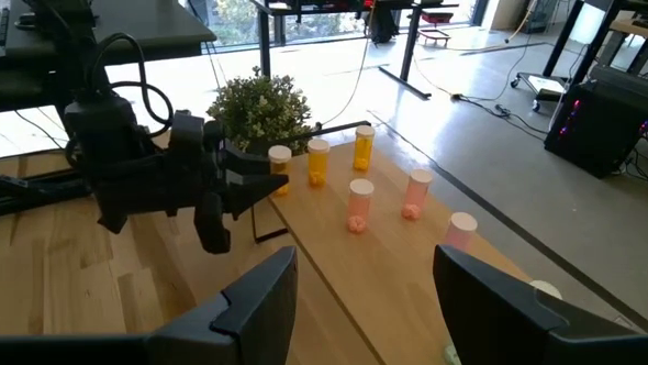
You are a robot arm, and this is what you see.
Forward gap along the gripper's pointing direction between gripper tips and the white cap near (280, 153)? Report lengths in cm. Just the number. 35.6
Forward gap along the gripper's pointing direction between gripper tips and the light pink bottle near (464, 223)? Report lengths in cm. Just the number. 22.6
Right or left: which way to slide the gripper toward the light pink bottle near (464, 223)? right
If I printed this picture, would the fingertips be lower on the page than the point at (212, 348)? no
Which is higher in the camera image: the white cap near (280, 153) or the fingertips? the white cap near (280, 153)
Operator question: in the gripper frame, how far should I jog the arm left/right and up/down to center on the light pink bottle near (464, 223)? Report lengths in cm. right: 11.4 and down: 9.2
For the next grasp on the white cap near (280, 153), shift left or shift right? left
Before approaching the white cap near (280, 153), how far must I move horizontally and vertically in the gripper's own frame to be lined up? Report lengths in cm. left: 8.5 and down: 5.2
